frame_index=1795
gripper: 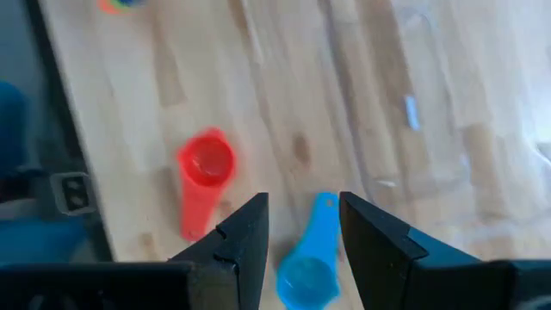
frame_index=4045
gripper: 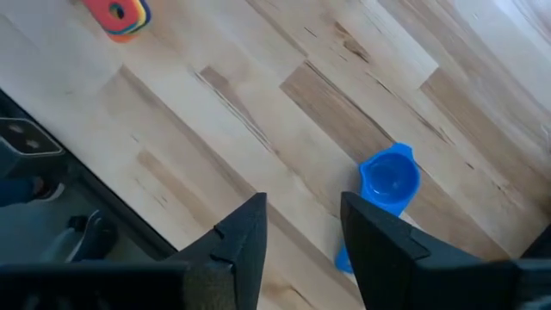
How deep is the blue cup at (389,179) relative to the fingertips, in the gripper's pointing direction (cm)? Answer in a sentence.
In the pointing direction, the distance still to close between the jaws and the blue cup at (389,179) is 14.4 cm.

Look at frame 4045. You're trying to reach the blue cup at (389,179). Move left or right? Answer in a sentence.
To center on the blue cup at (389,179), the arm must translate right.

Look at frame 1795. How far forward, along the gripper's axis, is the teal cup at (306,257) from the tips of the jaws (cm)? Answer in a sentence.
Ignoring sideways offset, the teal cup at (306,257) is ahead of the fingertips along the approach axis by 15.1 cm.

